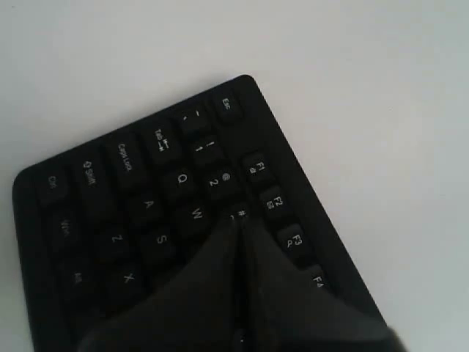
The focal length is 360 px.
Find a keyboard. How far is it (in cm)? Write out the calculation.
Position in the image: (116, 212)
Edge pixels: (16, 227), (317, 197)
Size in the image = sqrt((317 - 16)^2 + (227 - 197)^2) = 302 px
True size ≈ 14.7 cm
Depth = focal length * true size / size in the image = 360 * 14.7 / 302 = 17.5 cm
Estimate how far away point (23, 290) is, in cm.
17.7
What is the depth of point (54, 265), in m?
0.169
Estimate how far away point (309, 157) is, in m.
0.190
